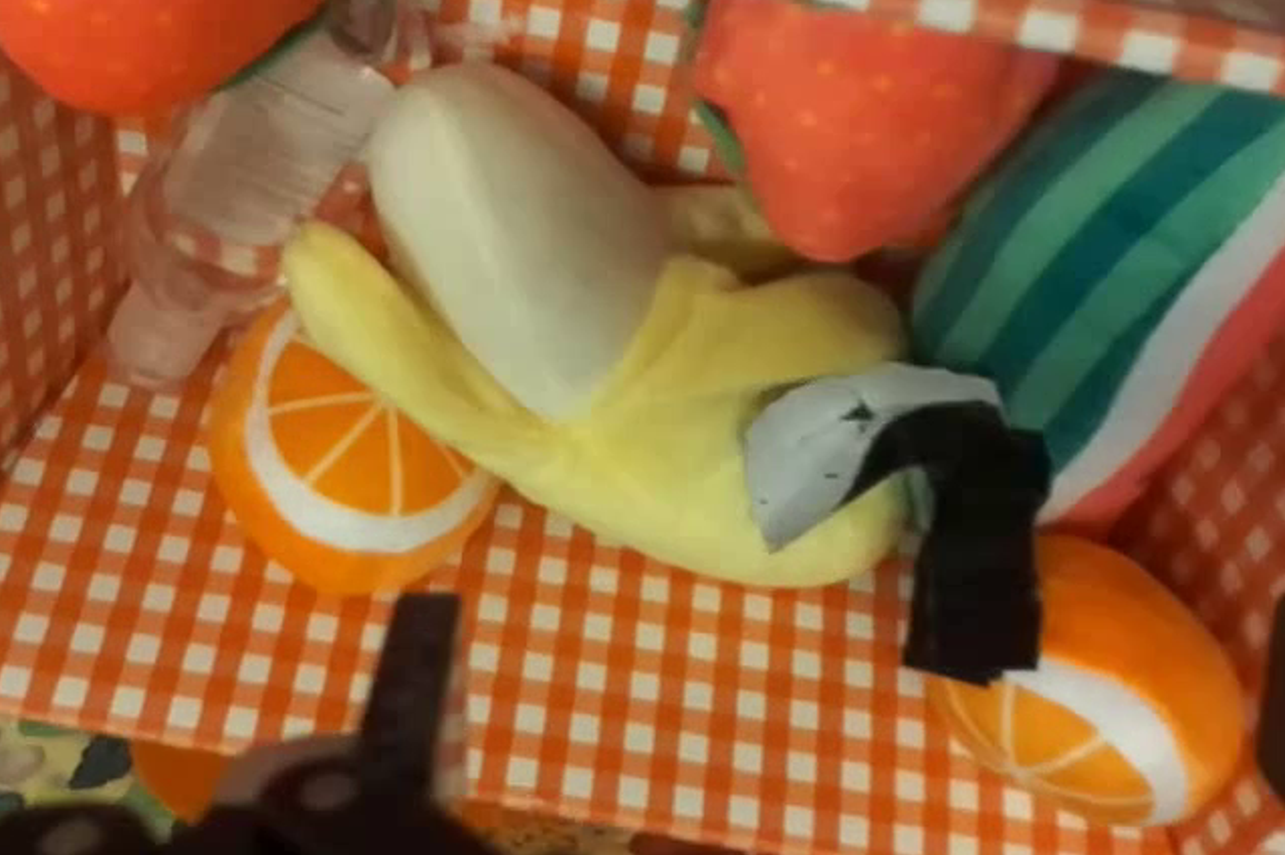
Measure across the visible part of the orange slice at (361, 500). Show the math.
Physical size ≈ 5.3 cm
Edges: (219, 383), (440, 566)
Size in the image = √((440 − 219)² + (566 − 383)²) = 287 px
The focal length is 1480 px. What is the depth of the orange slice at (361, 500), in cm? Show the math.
Depth = focal length × physical size / size in the image = 1480 × 5.3 / 287 = 27.3 cm
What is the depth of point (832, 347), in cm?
25.0
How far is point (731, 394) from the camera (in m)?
0.250
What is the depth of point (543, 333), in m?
0.231
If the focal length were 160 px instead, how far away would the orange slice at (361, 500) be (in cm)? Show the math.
Depth = focal length × physical size / size in the image = 160 × 5.3 / 287 = 3.0 cm
